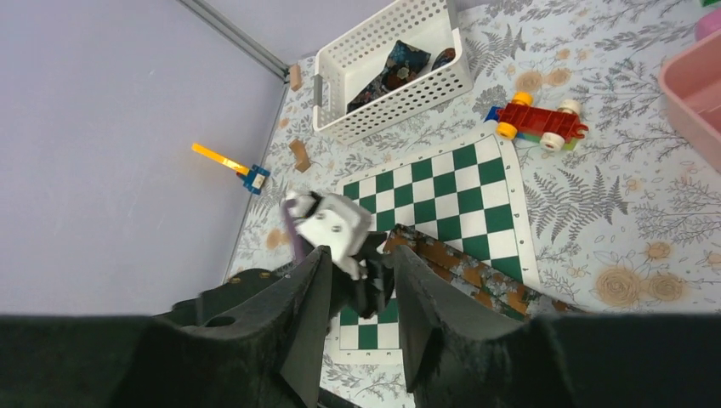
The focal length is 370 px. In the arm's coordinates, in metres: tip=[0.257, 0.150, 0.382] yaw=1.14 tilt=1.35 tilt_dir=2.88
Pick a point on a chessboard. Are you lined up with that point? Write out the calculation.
Chessboard: at (446, 190)
Where the gripper would land, going straight down: (556, 330)
Error right in the image ≈ -0.115 m
Error up in the image ≈ 0.215 m
Image right, in the arm's axes = (cos(yaw), sin(yaw)) = (cos(1.14), sin(1.14)) = (0.418, 0.909)
Image up, in the arm's axes = (-sin(yaw), cos(yaw)) = (-0.909, 0.418)
Move = error right × image right + error up × image up = -0.115 × (0.418, 0.909) + 0.215 × (-0.909, 0.418) = (-0.244, -0.015) m
New position = tip + move = (0.257, 0.150) + (-0.244, -0.015) = (0.013, 0.135) m
Length of the move = √((-0.244)² + (-0.015)²) = 0.244 m
Lined up (within 0.02 m)? 0.244 ≥ 0.02, so no
